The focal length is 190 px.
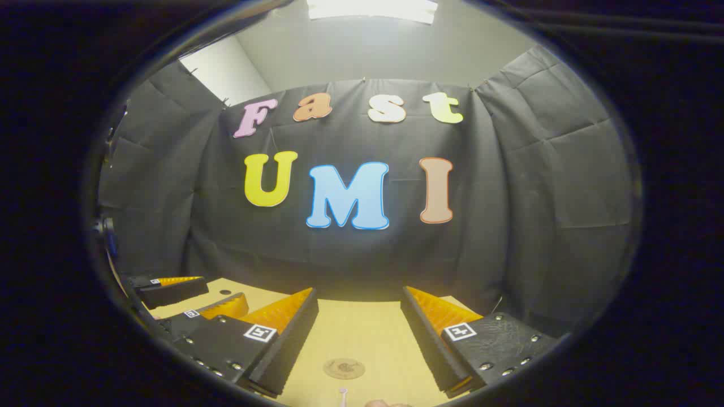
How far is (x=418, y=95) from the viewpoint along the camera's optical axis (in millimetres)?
819

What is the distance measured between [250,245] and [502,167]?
1338 mm

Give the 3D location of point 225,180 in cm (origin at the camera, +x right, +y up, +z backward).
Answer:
(-78.7, 18.6, -80.5)

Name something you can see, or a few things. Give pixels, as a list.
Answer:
- coaster (343,368)
- toothbrush (343,403)

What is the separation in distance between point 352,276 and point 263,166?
75.1 cm

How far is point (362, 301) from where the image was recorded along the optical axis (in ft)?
2.31

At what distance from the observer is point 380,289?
702mm

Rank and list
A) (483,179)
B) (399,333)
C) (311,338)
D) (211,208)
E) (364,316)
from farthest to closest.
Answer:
(211,208)
(483,179)
(364,316)
(399,333)
(311,338)

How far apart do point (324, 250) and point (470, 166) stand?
79.5cm

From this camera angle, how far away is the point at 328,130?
812 mm

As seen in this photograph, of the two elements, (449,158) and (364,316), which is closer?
(364,316)

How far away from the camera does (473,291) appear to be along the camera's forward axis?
0.64 meters

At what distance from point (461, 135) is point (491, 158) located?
204 millimetres

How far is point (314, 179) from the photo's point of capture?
0.78 metres

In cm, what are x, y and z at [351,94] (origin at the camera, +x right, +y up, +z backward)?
(-6.5, 73.8, -83.5)

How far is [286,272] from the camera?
745 millimetres

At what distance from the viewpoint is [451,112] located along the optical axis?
2.580ft
